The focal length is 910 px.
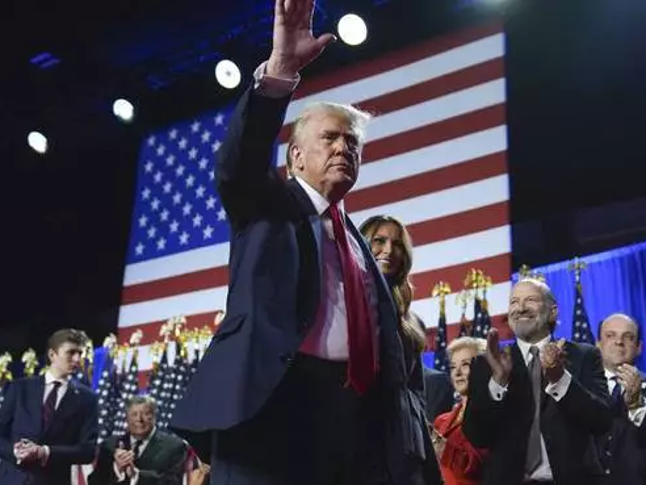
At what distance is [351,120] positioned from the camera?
6.24 feet

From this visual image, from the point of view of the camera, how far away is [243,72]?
7.61 meters

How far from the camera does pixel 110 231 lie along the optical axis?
31.2ft

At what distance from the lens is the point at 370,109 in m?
7.50

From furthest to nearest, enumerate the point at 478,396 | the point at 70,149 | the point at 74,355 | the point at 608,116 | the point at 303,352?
the point at 70,149 → the point at 608,116 → the point at 74,355 → the point at 478,396 → the point at 303,352

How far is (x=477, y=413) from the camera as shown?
298cm

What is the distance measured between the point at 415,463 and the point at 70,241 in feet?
28.7

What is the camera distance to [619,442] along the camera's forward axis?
3.65 metres

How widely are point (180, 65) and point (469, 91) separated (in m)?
2.89

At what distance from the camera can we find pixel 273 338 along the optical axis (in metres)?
1.58

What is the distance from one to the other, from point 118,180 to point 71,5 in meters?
2.17

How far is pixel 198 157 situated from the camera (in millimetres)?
8696

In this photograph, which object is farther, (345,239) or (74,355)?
(74,355)

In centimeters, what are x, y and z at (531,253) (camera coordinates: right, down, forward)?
(158, 8, 686)

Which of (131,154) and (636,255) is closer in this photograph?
(636,255)

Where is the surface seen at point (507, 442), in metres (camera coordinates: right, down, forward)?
(0.62, 0.67, 3.04)

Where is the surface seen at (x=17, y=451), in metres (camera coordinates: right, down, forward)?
(-1.52, 1.04, 4.57)

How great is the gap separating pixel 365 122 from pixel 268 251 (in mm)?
446

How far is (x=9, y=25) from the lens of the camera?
8198 millimetres

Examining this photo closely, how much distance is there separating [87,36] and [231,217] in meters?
6.90

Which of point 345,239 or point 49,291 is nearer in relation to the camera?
point 345,239

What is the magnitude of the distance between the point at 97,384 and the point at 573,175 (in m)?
5.21

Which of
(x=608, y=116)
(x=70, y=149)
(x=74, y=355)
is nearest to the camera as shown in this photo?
(x=74, y=355)
